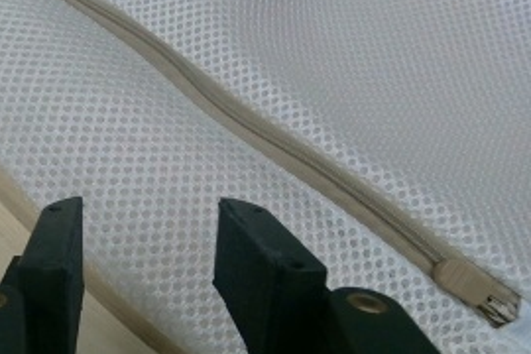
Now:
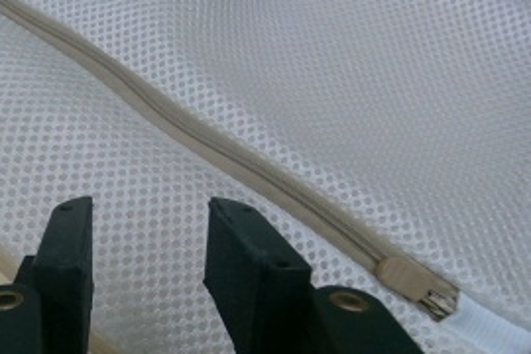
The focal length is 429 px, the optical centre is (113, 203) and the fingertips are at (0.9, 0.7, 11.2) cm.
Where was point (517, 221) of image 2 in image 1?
out of view
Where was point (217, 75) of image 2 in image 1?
[271, 66]
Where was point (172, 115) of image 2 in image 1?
[224, 104]
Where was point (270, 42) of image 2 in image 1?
[325, 35]
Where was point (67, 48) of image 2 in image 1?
[120, 30]
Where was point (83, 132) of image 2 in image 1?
[137, 116]
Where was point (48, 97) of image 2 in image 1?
[102, 78]
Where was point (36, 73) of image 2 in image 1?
[90, 54]
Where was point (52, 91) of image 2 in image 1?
[106, 73]
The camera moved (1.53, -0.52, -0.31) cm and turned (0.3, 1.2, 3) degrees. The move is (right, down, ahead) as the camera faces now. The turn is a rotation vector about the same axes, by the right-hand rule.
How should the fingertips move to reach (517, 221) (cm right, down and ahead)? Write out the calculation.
Match in image 1: out of view, so can't triangulate
Estimated depth: about 17.2 cm
Right of the camera: about 16.4 cm
Down from the camera: about 0.7 cm
Offset = (right, down, depth) - fingertips = (16.4, 0.7, 17.2) - (0.9, 0.7, 11.2) = (15.5, 0.0, 6.0) cm
If I closed now, would that point be between the fingertips? no
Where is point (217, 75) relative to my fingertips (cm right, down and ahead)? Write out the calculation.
Match in image 1: (271, 66)
Lens distortion: small
Corrected for the turn = (271, 66) rotated by (-0.3, -1.2, -3) degrees = (253, 62)
Shift in x = 253 - 217 = 36 px
Pixels from centre = 253 - 113 = 140 px
Depth = (focal length * move right - pixels from centre * move ahead) / shift = (429 * 1.53 - 140 * (-0.31)) / 36 = (656.37 - (-43.4)) / 36 = 699.77 / 36 = 19.4 cm
Right of the camera = (x - centre x) * depth / focal length = (217 - 113) * 19.4 / 429 = 4.7 cm
Down from the camera = (y - centre y) * depth / focal length = (75 - 203) * 19.4 / 429 = -5.8 cm
Offset = (right, down, depth) - fingertips = (4.7, -5.8, 19.4) - (0.9, 0.7, 11.2) = (3.8, -6.5, 8.2) cm
If I closed now, would that point be between the fingertips? no
